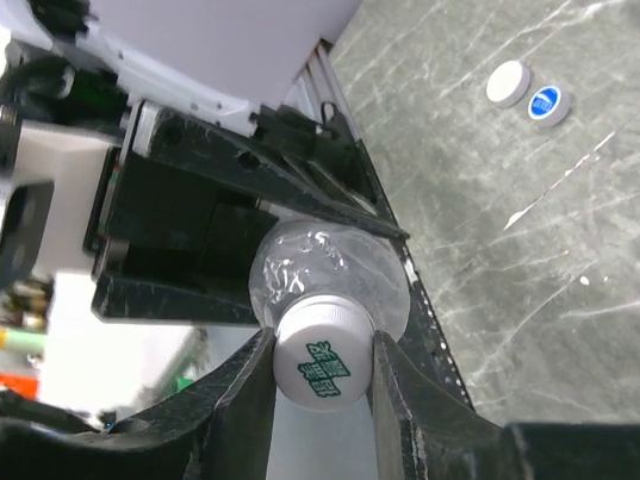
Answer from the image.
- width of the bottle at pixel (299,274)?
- Roughly 0.062 m.
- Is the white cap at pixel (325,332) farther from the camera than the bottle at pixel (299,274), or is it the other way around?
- The bottle.
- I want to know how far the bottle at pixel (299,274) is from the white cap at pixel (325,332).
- Roughly 0.050 m.
